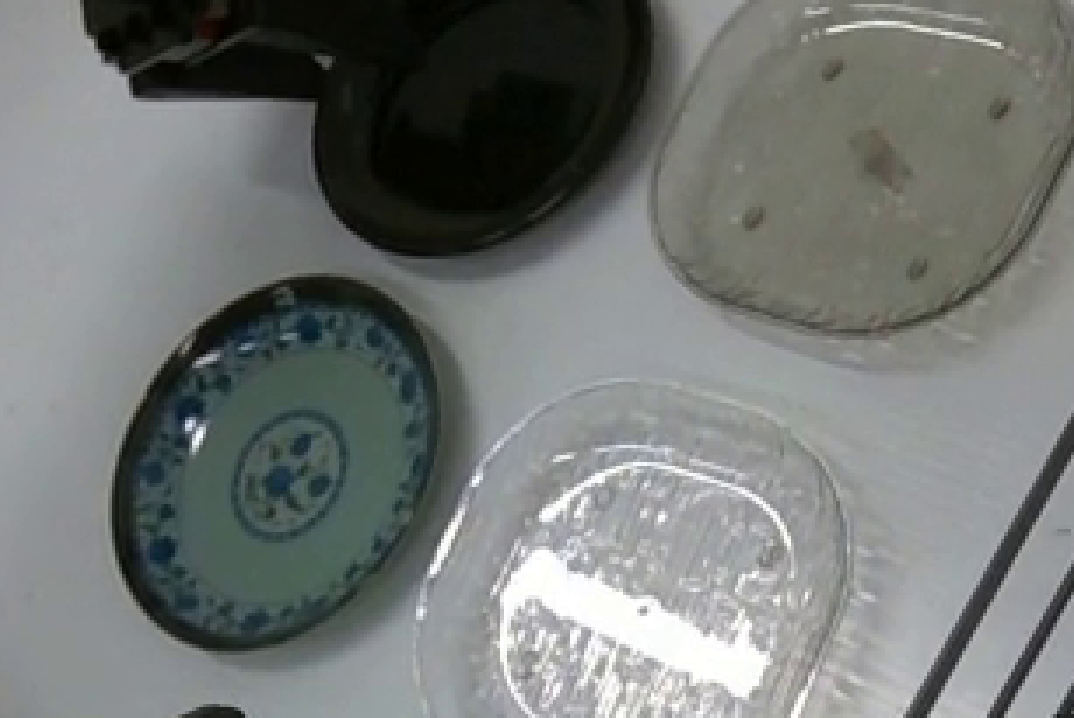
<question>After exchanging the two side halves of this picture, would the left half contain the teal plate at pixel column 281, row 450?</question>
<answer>no</answer>
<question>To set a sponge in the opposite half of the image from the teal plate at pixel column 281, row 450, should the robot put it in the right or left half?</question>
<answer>right</answer>
